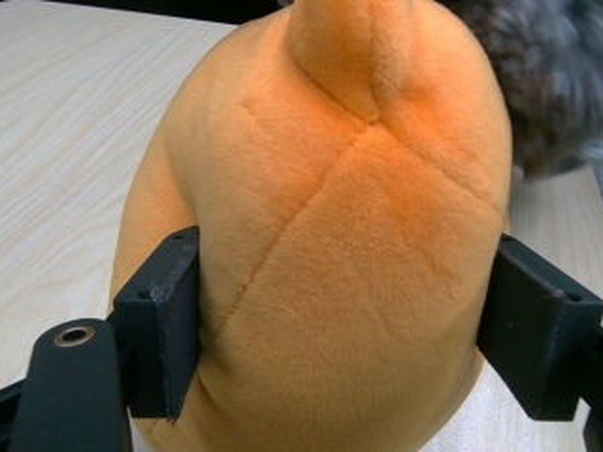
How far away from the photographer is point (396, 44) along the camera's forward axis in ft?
0.21

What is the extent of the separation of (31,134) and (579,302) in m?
0.31

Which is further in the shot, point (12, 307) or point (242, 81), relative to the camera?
point (12, 307)

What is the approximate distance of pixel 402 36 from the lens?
6.3cm

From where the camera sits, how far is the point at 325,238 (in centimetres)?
6.8

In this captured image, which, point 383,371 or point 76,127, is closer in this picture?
point 383,371

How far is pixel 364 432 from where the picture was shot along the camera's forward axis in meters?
0.08

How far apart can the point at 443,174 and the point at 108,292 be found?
0.16 meters

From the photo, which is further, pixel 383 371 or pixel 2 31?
pixel 2 31

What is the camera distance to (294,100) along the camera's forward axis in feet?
0.23

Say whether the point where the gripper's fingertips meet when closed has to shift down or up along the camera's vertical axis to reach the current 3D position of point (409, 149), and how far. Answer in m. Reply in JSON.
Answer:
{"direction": "up", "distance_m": 0.020}

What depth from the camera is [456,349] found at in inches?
3.11

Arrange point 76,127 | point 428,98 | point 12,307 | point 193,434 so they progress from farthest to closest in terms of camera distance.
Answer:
point 76,127 → point 12,307 → point 193,434 → point 428,98

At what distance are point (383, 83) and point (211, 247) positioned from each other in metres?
0.04

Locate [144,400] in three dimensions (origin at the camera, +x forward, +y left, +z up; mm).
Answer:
(67, 26, -29)

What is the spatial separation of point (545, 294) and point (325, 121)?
0.05 metres

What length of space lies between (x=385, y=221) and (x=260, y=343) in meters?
0.03

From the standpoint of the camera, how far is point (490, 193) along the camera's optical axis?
0.227ft

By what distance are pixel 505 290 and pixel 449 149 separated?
3.2cm

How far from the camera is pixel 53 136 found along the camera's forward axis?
0.27 m

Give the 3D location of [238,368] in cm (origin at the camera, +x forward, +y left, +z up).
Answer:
(7.6, 1.2, -2.6)

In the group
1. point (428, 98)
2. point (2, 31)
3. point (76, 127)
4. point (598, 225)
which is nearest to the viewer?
point (428, 98)

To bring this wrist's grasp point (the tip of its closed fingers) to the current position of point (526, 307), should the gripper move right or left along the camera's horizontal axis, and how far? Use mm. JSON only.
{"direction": "right", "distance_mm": 32}

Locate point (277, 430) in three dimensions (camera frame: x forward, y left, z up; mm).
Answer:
(78, 5, -39)

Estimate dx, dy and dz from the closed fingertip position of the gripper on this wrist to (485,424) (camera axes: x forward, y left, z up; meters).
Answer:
(0.028, -0.055, -0.062)

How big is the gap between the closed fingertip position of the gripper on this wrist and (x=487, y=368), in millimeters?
88

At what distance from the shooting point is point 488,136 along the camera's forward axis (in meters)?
0.07
